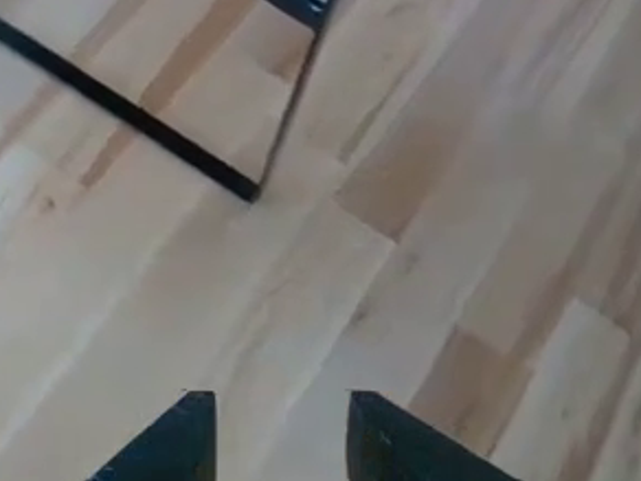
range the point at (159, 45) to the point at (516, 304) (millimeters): 225
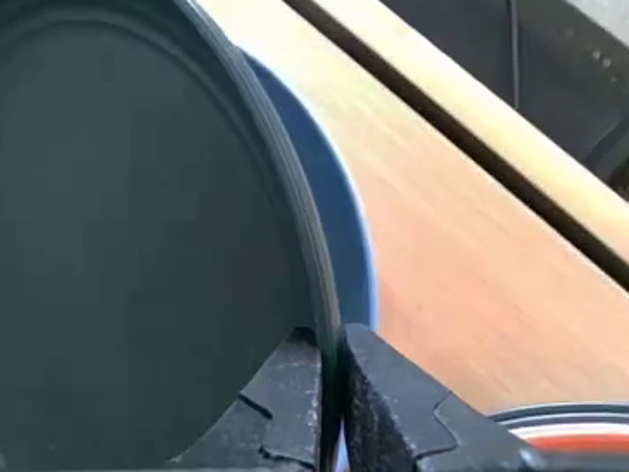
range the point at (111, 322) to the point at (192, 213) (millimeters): 41
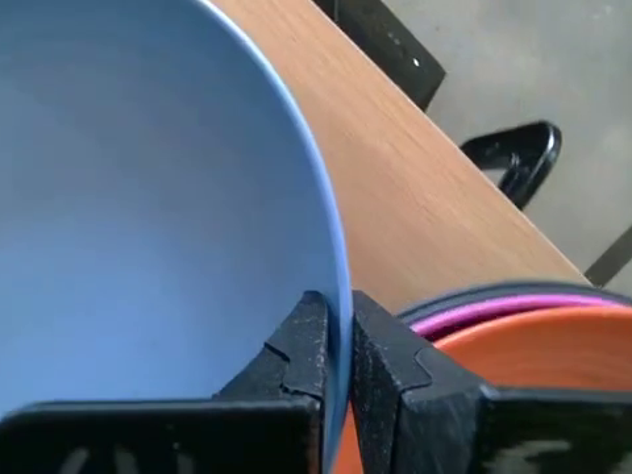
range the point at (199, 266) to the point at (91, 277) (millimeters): 38
